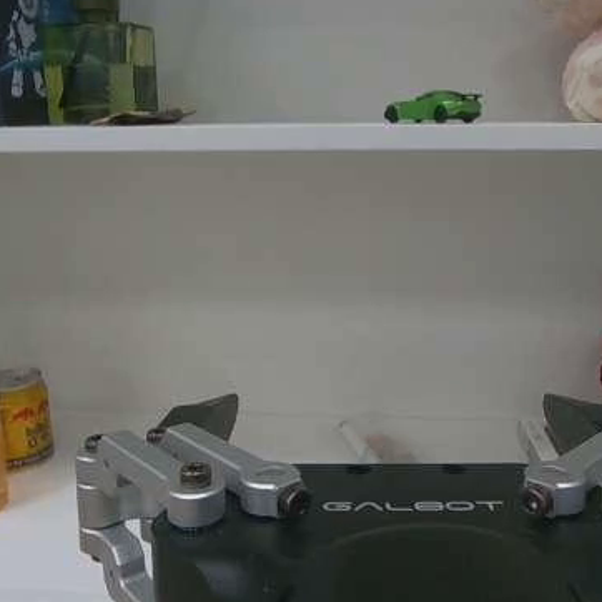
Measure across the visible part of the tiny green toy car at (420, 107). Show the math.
Actual span ≈ 7.8 cm
Edges: (386, 107), (483, 107)
Span in pixels = 483 − 386 = 97 px
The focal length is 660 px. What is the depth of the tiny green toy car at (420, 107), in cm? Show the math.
Depth = focal length × actual span / span in pixels = 660 × 7.8 / 97 = 53.1 cm
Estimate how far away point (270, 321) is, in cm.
75.9
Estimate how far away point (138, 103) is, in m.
0.593
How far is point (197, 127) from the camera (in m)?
0.476
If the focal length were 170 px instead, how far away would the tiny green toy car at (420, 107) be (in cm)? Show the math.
Depth = focal length × actual span / span in pixels = 170 × 7.8 / 97 = 13.7 cm
